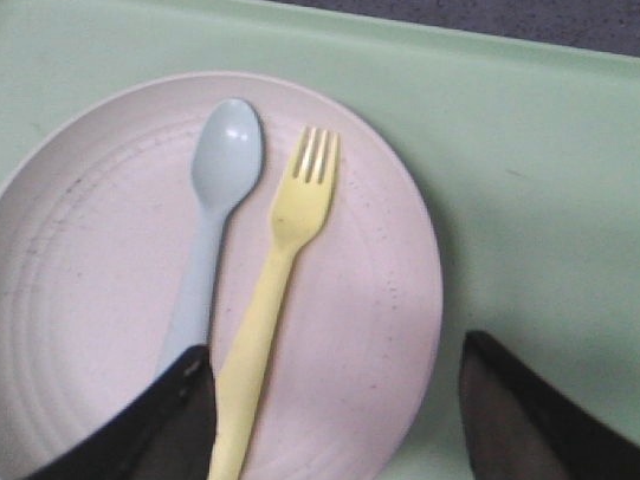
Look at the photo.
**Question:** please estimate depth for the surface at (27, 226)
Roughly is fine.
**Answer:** 10 inches

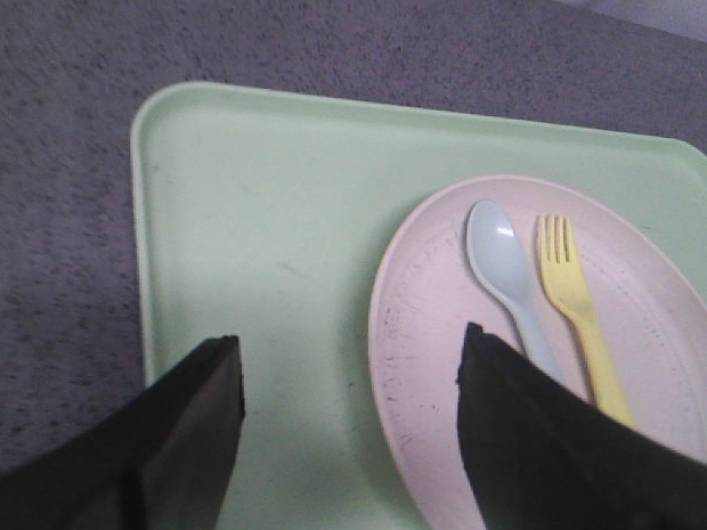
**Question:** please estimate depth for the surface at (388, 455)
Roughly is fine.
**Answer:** 9 inches

